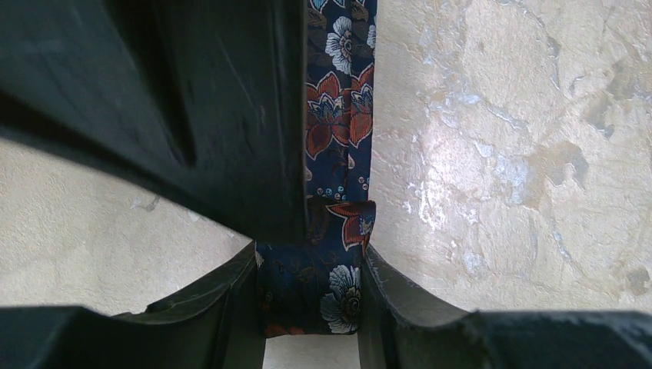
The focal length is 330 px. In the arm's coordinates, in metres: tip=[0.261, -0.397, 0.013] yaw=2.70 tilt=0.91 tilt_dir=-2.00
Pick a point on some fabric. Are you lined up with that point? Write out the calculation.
Fabric: at (308, 280)
Going straight down, the gripper lands at: (313, 240)
Error right in the picture: about 0.001 m
Error up in the picture: about -0.009 m
Picture right, in the arm's axes = (cos(yaw), sin(yaw)) = (cos(2.70), sin(2.70)) = (-0.904, 0.427)
Picture up, in the arm's axes = (-sin(yaw), cos(yaw)) = (-0.427, -0.904)
Move = error right * picture right + error up * picture up = 0.001 * (-0.904, 0.427) + (-0.009) * (-0.427, -0.904) = (0.003, 0.009) m
Target = tip + move = (0.261, -0.397) + (0.003, 0.009) = (0.264, -0.388) m
Length of the move = sqrt(0.003^2 + 0.009^2) = 0.009 m
Lined up (within 0.02 m)? 0.009 < 0.02, so yes
